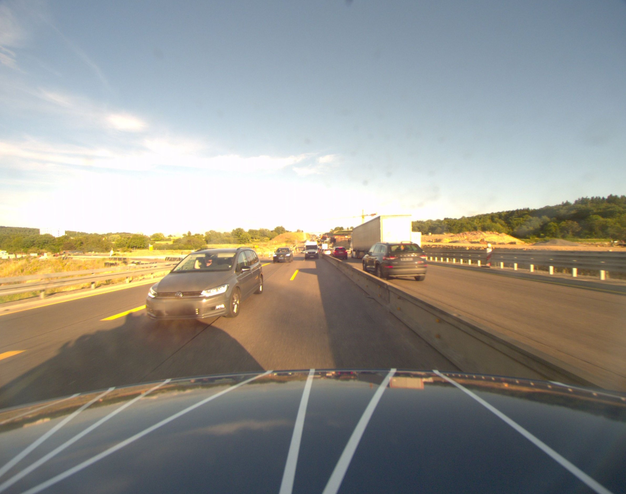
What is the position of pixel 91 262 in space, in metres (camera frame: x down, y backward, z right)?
(3.53, -55.01, -50.97)

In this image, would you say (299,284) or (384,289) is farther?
(299,284)

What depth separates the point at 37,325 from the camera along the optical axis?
5.95 m

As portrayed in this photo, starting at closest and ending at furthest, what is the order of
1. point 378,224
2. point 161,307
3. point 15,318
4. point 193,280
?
point 161,307 < point 193,280 < point 15,318 < point 378,224

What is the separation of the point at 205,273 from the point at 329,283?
5539mm

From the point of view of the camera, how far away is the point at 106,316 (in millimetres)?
6554

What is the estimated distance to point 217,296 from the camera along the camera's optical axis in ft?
16.5

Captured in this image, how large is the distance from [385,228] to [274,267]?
1011 centimetres

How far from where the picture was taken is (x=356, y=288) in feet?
30.7

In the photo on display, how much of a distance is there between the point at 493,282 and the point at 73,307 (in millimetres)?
15361

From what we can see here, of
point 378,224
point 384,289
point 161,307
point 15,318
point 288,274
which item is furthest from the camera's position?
point 378,224

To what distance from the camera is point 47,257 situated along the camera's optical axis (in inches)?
2662

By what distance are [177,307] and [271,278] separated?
889cm

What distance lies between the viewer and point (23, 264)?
64.6 meters

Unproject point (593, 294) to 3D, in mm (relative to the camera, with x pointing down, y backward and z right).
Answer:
(1404, -7014, 8220)

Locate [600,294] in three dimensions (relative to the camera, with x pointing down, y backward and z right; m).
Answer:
(1.41, -7.10, 8.52)

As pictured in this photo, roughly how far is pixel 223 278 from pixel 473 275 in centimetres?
1181

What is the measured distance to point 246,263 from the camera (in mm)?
6967

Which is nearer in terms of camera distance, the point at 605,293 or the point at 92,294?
the point at 605,293

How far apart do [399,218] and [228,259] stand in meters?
14.9

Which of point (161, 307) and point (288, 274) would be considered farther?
point (288, 274)

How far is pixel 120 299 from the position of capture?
352 inches

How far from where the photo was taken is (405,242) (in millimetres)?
18190
